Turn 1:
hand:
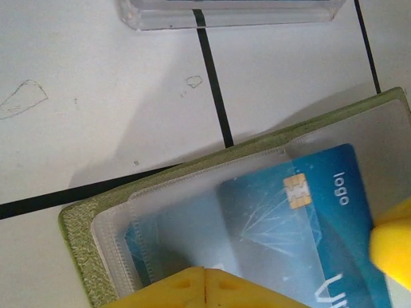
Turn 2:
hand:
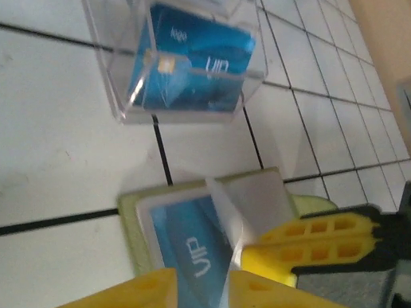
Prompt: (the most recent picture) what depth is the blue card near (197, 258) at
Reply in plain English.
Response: Estimated at 17.3 centimeters.

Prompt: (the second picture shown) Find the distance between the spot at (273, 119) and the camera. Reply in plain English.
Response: About 30.3 centimeters from the camera.

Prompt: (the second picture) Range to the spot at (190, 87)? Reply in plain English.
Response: The camera is 19.9 centimeters from the spot at (190, 87).

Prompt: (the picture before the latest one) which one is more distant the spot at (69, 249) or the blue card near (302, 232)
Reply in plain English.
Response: That would be the blue card near (302, 232).

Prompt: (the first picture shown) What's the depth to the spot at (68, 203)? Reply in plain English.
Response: Roughly 8.9 centimeters from the viewpoint.

